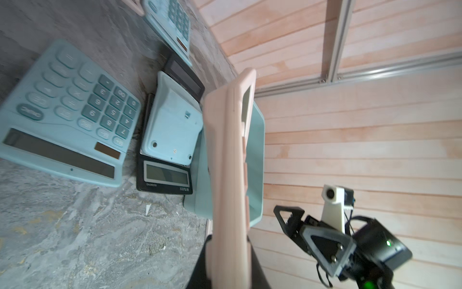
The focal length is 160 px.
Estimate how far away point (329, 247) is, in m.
0.250
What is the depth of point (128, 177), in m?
0.266
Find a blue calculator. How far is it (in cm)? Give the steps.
Pixel: (69, 112)
Opposite edges: (53, 174), (84, 54)
Size in the image = √((84 − 53)² + (174 − 54)²) = 124 px
Real size ≈ 14.4 cm
Distance = focal length × real size ÷ size in the image = 160 × 14.4 ÷ 124 = 18.6 cm
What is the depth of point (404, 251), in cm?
27.3
